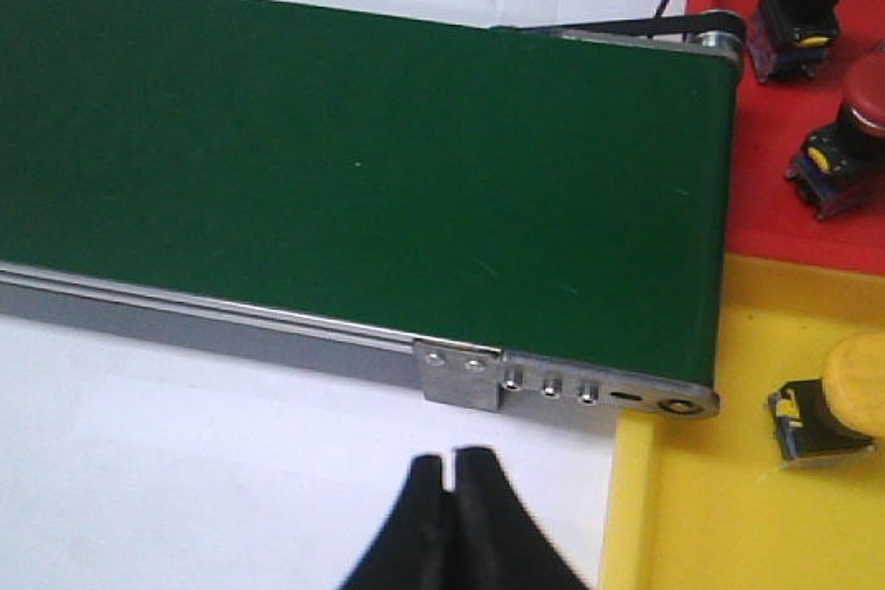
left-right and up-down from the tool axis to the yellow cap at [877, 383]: right 144 millimetres, down 57 millimetres
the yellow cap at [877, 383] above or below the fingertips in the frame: above
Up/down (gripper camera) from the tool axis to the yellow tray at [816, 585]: down
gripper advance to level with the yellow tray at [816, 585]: 168 millimetres
